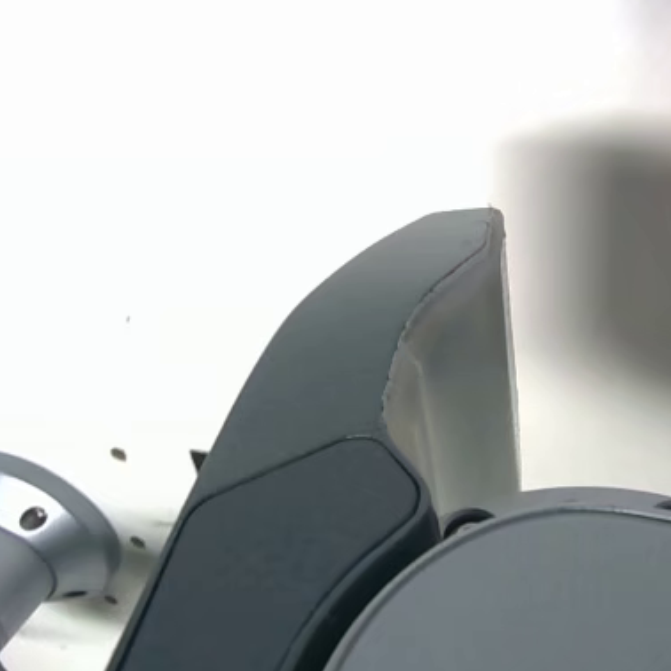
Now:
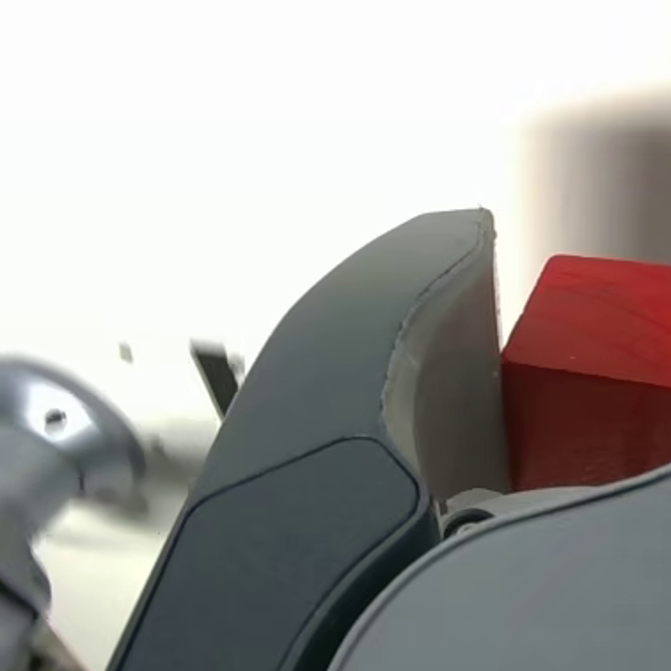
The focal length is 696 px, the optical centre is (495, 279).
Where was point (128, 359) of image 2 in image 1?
[121, 457]
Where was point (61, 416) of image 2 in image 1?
[39, 513]
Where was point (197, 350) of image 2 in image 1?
[195, 453]
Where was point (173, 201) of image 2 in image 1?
[190, 314]
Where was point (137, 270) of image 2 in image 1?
[141, 374]
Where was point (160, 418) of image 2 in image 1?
[140, 518]
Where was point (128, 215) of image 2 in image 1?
[140, 324]
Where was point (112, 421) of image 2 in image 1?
[89, 514]
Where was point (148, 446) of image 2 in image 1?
[124, 539]
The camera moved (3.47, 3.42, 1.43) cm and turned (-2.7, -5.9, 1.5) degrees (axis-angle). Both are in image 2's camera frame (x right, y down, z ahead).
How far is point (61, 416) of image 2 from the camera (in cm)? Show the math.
Match in image 1: (39, 513)
Lens distortion: small
Without the rotation = (39, 513) rotated by (2.7, 5.9, -1.5) degrees = (146, 475)
Disparity in x = 146 - 61 = 85 px
Pixels from centre = 146 - 495 = -349 px
Depth = (focal length * move right - pixels from centre * move ahead) / disparity = (696 * 3.47 - (-349) * 1.43) / 85 = (2415.12 - (-499.07)) / 85 = 2914.19 / 85 = 34.3 cm
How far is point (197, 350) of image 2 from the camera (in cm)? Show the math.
Match in image 1: (195, 453)
Lens distortion: small
Without the rotation = (195, 453) rotated by (2.7, 5.9, -1.5) degrees = (283, 419)
Disparity in x = 283 - 197 = 86 px
Pixels from centre = 283 - 495 = -212 px
Depth = (focal length * move right - pixels from centre * move ahead) / disparity = (696 * 3.47 - (-212) * 1.43) / 86 = (2415.12 - (-303.16)) / 86 = 2718.28 / 86 = 31.6 cm
